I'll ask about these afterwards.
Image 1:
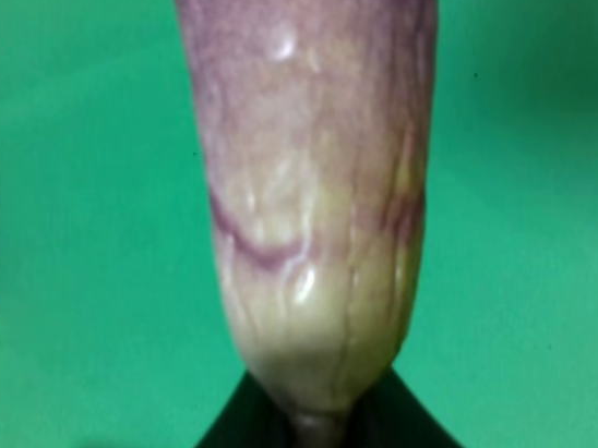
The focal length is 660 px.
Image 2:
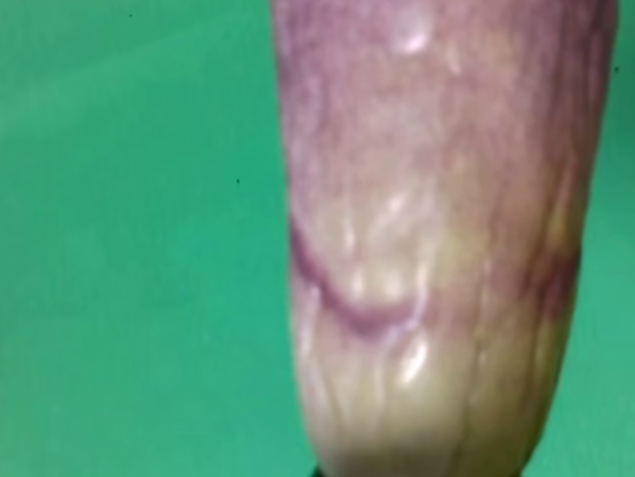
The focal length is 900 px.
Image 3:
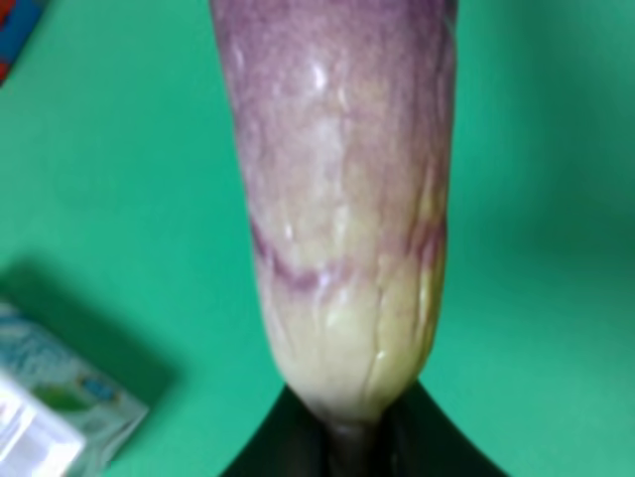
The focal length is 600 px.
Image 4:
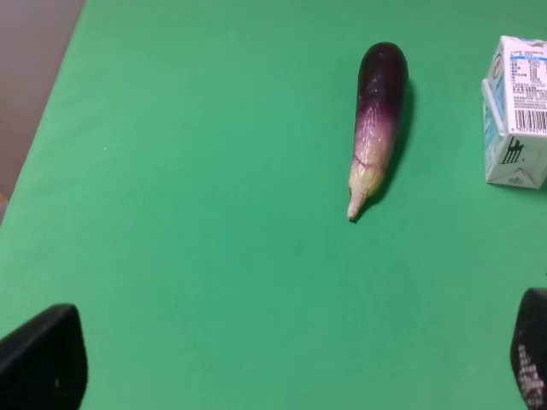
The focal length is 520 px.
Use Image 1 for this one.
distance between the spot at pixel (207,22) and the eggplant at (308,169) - 22 mm
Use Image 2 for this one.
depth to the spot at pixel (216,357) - 314 mm
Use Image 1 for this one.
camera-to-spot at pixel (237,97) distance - 81 mm
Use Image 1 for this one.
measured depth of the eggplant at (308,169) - 79 mm
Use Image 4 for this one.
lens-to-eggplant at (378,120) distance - 411 mm
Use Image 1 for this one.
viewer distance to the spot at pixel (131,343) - 319 mm
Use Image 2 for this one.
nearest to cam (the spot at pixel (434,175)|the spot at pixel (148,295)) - the spot at pixel (434,175)
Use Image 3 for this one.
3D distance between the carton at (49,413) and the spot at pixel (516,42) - 258 mm
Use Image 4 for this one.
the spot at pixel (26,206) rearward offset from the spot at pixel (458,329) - 74 mm
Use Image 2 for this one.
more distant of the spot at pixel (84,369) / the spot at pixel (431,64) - the spot at pixel (84,369)
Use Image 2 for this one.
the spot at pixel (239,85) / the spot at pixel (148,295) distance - 81 mm
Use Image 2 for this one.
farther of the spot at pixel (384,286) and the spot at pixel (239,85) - the spot at pixel (239,85)
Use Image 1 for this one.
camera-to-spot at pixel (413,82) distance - 81 mm
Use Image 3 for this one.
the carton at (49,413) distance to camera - 235 mm
